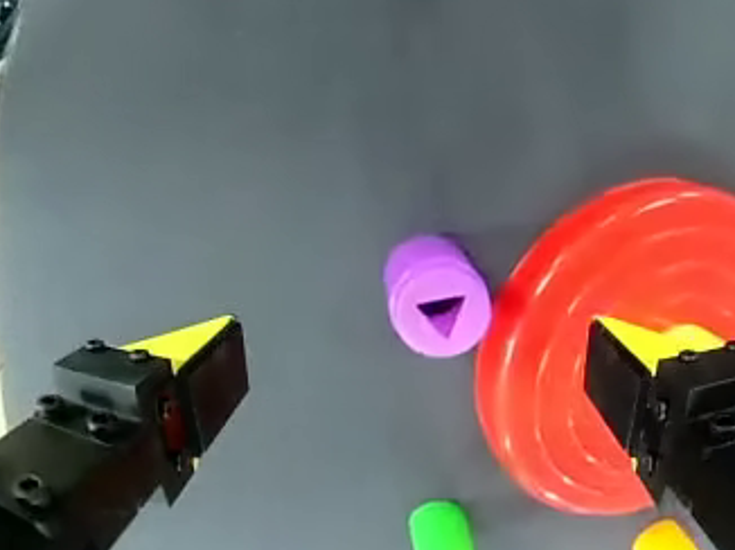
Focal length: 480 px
**From this vantage point, how far off is the small purple plastic cylinder at x=436, y=298?
[A] 8.5 centimetres [B] 14.1 centimetres**
B

**From this vantage point, how far off is pixel x=528, y=454?
[A] 18.6 centimetres [B] 4.6 centimetres [C] 9.3 centimetres [D] 2.3 centimetres**
A

**From this vantage point, how far off is pixel x=46, y=237?
[A] 5.1 centimetres [B] 41.7 centimetres [C] 10.2 centimetres [D] 20.7 centimetres**
D

**From this vantage point, how far off is pixel x=107, y=167?
[A] 65.8 centimetres [B] 120.6 centimetres [C] 19.5 centimetres [D] 35.8 centimetres**
C

